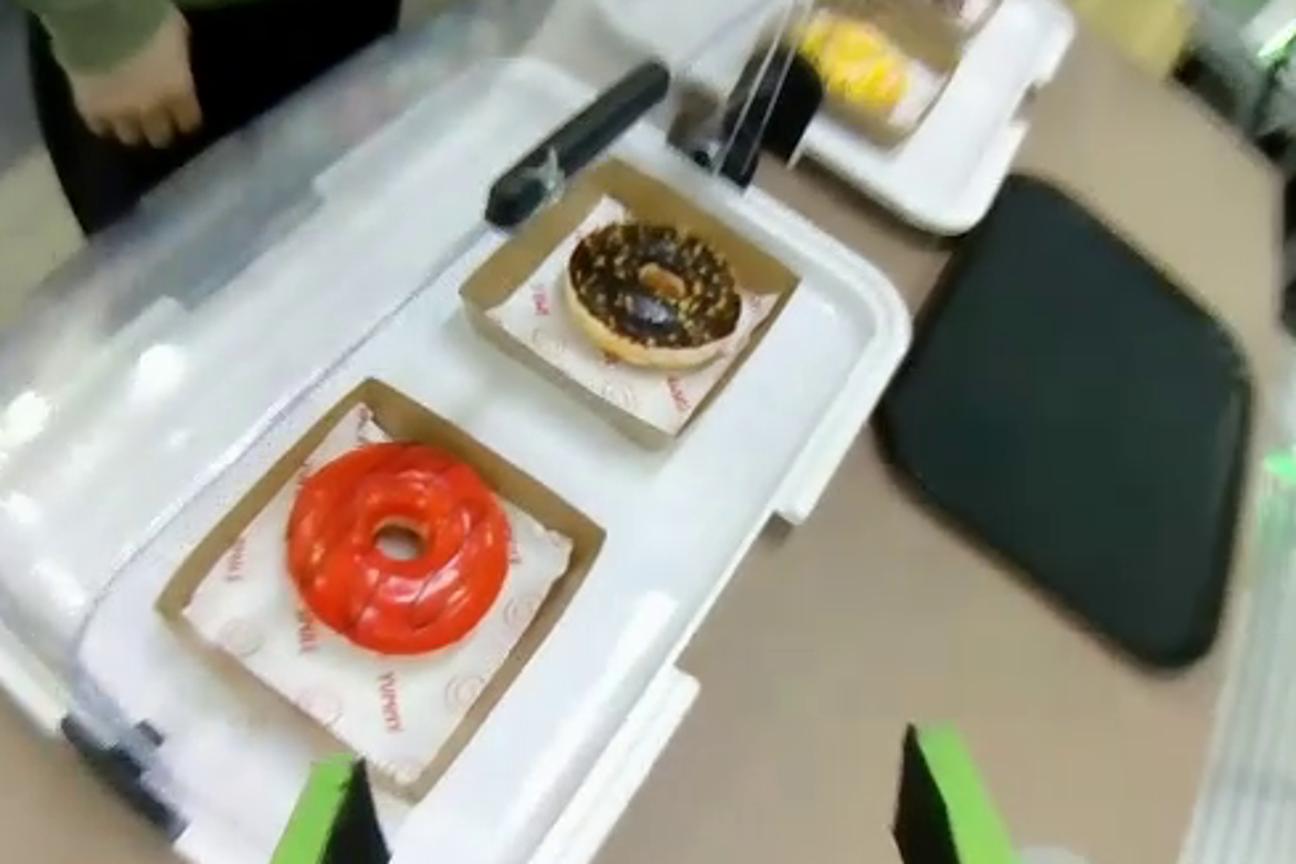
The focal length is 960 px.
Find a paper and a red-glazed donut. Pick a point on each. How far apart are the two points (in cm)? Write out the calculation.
Paper: at (396, 708), depth ≈ 38.4 cm
Red-glazed donut: at (385, 602), depth ≈ 37.3 cm
Gap in the image plane ≈ 4.6 cm
Depth gap = 38.4 − 37.3 = 1.1 cm
Distance = √(gap in the image plane² + depth gap²) = √(4.6² + 1.1²) = 4.7 cm
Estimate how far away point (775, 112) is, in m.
0.564
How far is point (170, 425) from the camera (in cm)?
42.4
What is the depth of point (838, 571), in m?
0.470
